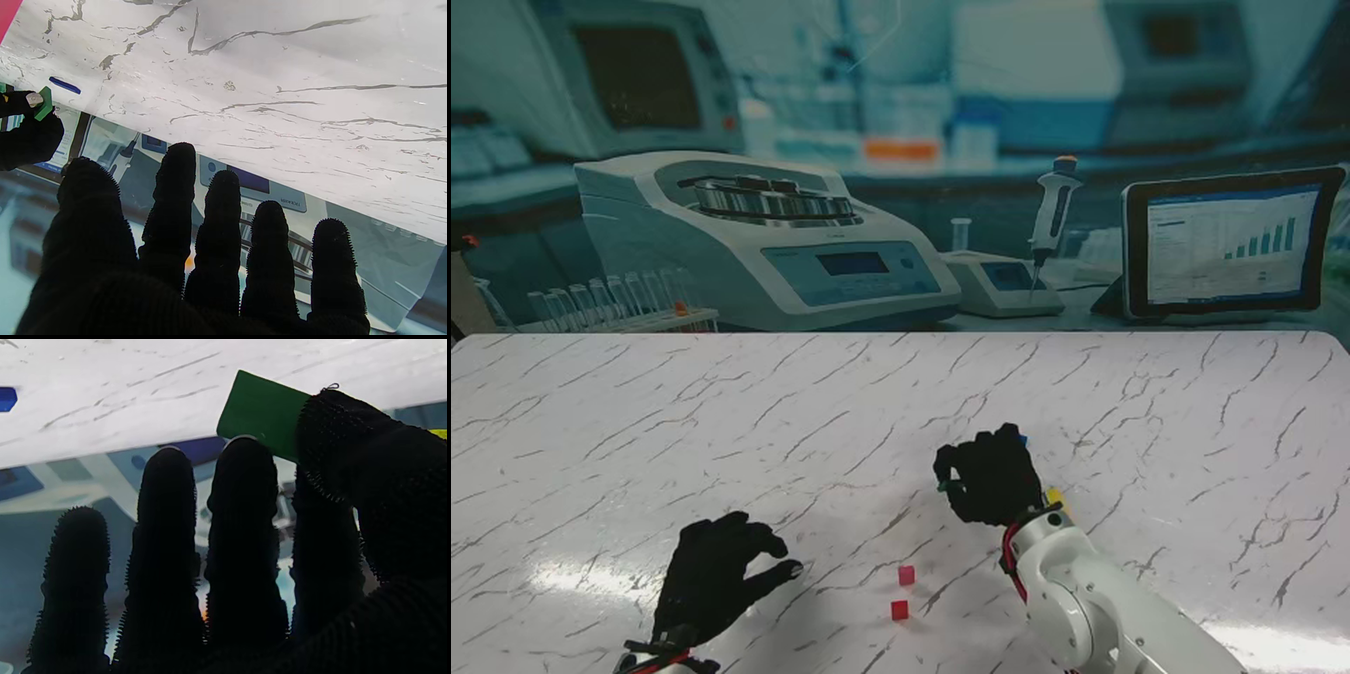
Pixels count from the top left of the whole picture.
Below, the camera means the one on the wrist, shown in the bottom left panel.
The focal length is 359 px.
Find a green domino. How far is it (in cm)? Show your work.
Position in the image: (259, 413)
Edges: (258, 440), (278, 383)
Span in pixels = √((278 - 258)² + (440 - 383)²) = 60 px
Actual span ≈ 1.8 cm
Distance = focal length × actual span / span in pixels = 359 × 1.8 / 60 = 10.8 cm
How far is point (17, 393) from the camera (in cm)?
16.8
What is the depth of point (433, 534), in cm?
5.8
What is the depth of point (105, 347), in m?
0.14
